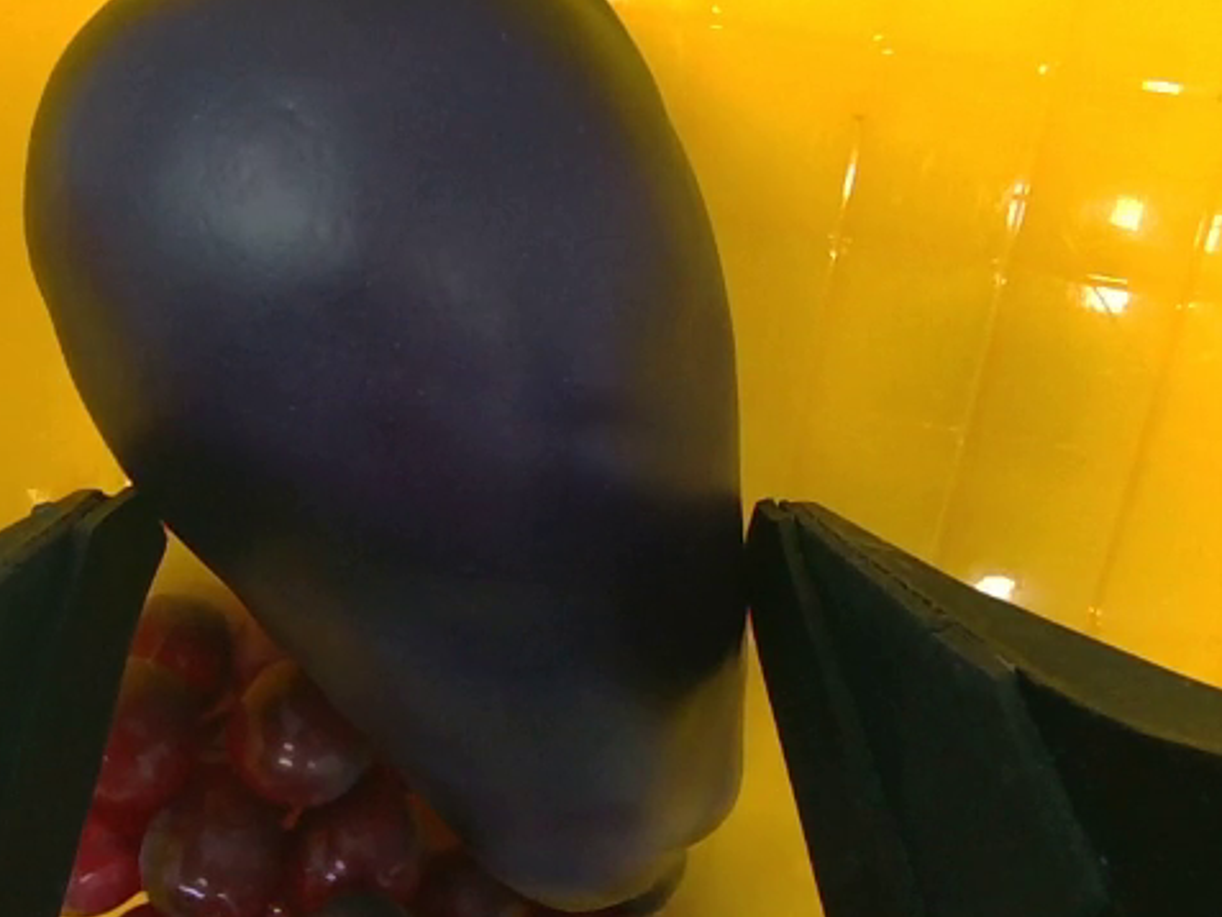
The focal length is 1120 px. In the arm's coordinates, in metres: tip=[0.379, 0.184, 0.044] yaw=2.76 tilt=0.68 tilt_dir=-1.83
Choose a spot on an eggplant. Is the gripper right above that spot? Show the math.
Eggplant: at (377, 262)
Spot straight below the gripper: (440, 513)
Gap right in the image: about -0.001 m
Gap up in the image: about 0.037 m
Image right, in the arm's axes = (cos(yaw), sin(yaw)) = (cos(2.76), sin(2.76)) = (-0.928, 0.372)
Image up, in the arm's axes = (-sin(yaw), cos(yaw)) = (-0.372, -0.928)
Move = gap right * image right + gap up * image up = -0.001 * (-0.928, 0.372) + 0.037 * (-0.372, -0.928) = (-0.013, -0.035) m
Goal = tip + move = (0.379, 0.184) + (-0.013, -0.035) = (0.366, 0.149) m
Length of the move = sqrt((-0.013)^2 + (-0.035)^2) = 0.037 m
Lined up (within 0.02 m)? 0.037 >= 0.02, so no
